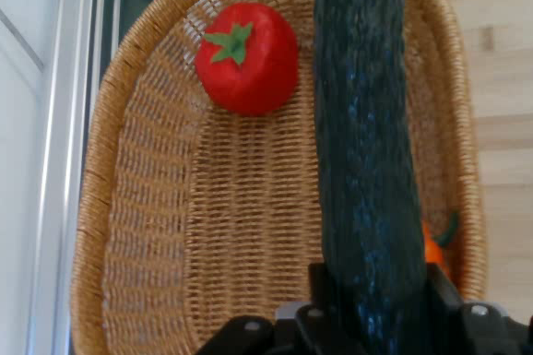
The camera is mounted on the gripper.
So how far away from us is the cucumber in this picture? Reply in plain English. Answer: Depth: 154 millimeters.
To pick up the red pepper, how wide is it across? Reply in plain English. Answer: About 74 millimeters, judging by the image.
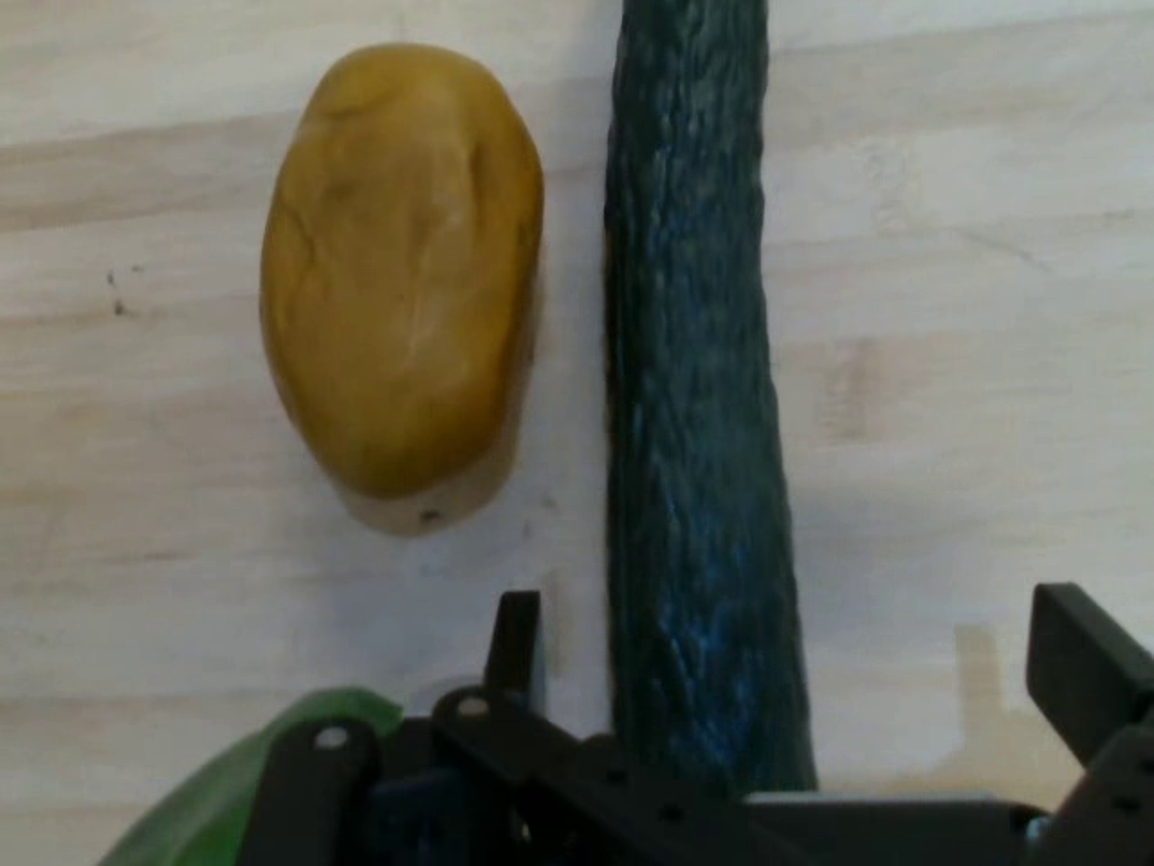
So how far away from us is the yellow-brown potato in this picture? Reply in plain English. Answer: Depth: 204 millimeters.
To pick up the yellow-brown potato, how wide is it across? Reply in plain English. Answer: About 53 millimeters, judging by the image.
